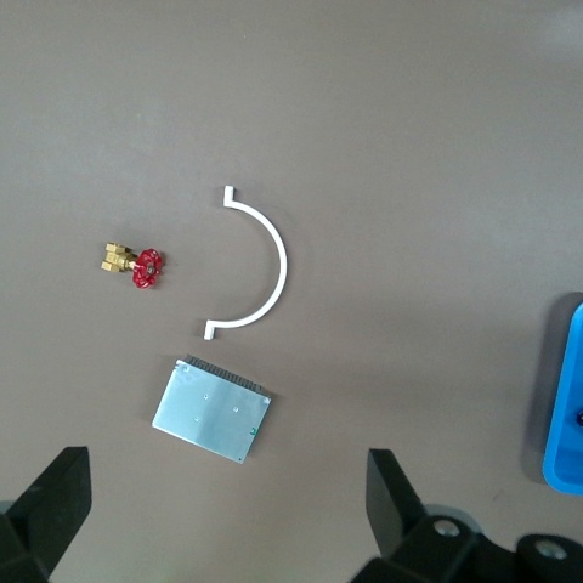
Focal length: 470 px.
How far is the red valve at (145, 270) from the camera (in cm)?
59.1
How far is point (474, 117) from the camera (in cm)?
58.2
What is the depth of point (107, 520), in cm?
67.4
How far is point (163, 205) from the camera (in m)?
0.614
